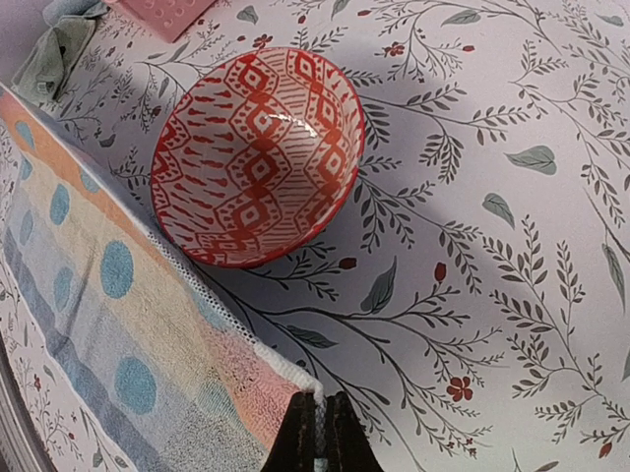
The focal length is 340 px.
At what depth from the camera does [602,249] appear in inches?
5.48

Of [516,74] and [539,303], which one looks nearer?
[539,303]

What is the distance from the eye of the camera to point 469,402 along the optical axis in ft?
0.484

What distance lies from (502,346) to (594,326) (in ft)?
0.186

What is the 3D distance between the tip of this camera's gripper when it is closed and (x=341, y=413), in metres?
0.018

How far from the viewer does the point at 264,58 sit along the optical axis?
0.535ft

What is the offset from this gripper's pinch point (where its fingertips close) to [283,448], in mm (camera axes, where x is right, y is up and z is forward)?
(-9, 5, -30)

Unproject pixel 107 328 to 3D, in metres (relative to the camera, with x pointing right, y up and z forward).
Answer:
(-0.167, -0.076, 0.226)

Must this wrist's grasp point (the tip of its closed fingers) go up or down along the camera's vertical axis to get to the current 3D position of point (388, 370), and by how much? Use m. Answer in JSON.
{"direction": "down", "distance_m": 0.019}

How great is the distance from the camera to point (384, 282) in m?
0.174

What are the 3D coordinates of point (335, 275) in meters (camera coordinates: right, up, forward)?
(0.010, -0.023, 0.183)

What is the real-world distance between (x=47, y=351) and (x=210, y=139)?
0.877 ft

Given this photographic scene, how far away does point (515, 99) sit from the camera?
0.558ft

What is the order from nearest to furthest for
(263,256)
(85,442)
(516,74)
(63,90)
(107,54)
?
(263,256) < (516,74) < (85,442) < (107,54) < (63,90)

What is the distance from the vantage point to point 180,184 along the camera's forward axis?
179mm

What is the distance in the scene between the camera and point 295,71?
6.47 inches

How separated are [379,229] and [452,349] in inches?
2.98

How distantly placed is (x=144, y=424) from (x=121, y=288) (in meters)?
0.106

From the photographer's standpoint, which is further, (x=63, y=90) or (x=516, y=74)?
(x=63, y=90)

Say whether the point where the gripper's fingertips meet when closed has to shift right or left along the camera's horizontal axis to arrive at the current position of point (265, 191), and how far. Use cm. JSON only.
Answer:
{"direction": "left", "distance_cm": 3.2}

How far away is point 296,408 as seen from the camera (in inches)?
3.17

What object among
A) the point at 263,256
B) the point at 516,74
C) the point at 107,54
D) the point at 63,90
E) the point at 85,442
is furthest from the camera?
the point at 63,90

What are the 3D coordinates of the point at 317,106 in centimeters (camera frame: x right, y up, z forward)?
(0.1, 7.1, 17.9)

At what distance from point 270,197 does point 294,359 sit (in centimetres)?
9.4

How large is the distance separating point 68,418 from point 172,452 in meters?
0.146

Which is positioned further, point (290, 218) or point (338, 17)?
point (338, 17)

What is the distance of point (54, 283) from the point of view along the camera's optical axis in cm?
25.9
